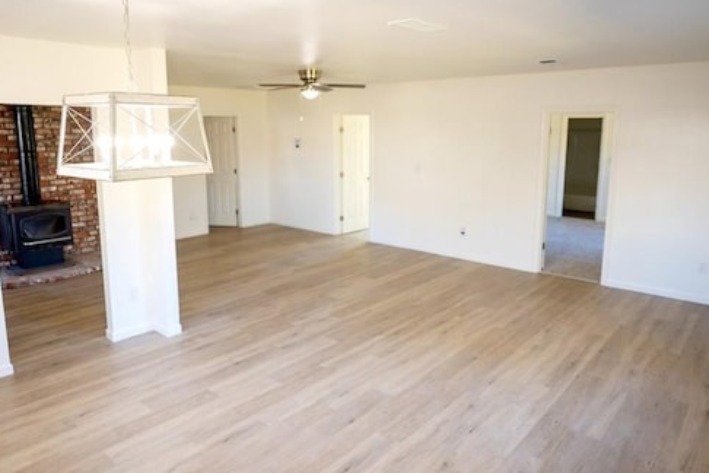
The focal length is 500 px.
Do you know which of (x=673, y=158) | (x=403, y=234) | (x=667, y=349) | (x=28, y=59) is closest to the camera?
(x=28, y=59)

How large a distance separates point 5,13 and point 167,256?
7.09 ft

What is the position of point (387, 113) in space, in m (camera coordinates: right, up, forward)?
(0.49, 1.85, 7.34)

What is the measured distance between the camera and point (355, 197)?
28.6 ft

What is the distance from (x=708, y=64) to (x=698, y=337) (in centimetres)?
262

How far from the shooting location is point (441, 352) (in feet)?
13.6

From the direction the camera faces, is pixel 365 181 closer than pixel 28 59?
No

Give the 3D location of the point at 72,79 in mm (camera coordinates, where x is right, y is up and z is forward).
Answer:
(-2193, 1221, 3786)

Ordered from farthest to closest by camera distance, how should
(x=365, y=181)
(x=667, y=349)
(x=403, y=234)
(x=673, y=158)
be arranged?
(x=365, y=181)
(x=403, y=234)
(x=673, y=158)
(x=667, y=349)

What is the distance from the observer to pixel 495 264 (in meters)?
6.64

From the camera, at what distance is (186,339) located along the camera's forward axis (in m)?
4.38

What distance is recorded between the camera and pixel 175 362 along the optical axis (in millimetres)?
3956

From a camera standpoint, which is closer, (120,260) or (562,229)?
(120,260)

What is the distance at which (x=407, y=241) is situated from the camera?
7558mm

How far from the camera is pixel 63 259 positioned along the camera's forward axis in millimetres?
6704

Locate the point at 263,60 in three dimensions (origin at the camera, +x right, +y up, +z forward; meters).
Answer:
(-0.88, 1.71, 4.72)

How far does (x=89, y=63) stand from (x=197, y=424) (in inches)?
113

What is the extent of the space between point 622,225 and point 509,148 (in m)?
1.59

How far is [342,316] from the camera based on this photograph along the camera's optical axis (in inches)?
193

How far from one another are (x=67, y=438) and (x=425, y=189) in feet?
17.5

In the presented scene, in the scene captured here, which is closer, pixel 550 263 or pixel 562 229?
pixel 550 263

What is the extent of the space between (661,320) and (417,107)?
3996mm

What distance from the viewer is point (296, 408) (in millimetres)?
3332
